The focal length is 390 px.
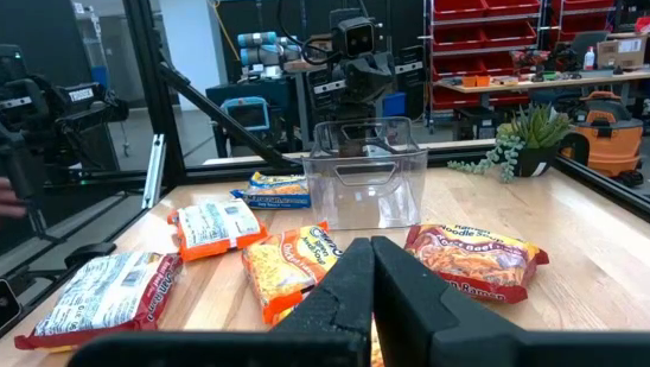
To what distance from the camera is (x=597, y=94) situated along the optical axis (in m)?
2.724

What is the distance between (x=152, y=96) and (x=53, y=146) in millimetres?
221

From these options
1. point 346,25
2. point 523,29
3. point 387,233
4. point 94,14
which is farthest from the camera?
point 523,29

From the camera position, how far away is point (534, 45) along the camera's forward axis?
3.641 metres

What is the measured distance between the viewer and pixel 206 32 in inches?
178.35

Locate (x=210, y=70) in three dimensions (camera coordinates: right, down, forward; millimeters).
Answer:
(-1381, -1361, 4670)

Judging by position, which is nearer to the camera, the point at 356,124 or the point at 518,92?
the point at 356,124

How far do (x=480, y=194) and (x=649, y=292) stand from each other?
0.889ft

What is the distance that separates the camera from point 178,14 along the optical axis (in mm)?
4500

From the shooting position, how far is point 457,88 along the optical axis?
295.2 cm

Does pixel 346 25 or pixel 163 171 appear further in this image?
pixel 163 171

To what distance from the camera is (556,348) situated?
0.034m

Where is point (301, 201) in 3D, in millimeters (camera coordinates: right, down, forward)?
(-36, 28, 614)

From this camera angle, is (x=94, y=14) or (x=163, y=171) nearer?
(x=163, y=171)

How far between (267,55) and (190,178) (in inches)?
89.92

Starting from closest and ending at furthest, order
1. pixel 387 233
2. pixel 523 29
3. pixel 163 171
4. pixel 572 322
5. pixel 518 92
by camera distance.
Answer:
pixel 572 322 < pixel 387 233 < pixel 163 171 < pixel 518 92 < pixel 523 29

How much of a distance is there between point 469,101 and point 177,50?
3410mm

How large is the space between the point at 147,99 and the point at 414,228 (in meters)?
0.554

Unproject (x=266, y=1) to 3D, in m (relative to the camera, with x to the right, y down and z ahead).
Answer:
(-0.584, -1.813, 3.850)

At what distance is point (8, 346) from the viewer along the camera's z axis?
0.361 meters

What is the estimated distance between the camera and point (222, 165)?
31.77 inches

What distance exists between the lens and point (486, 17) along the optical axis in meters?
3.787

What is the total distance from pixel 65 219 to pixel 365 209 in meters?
3.295
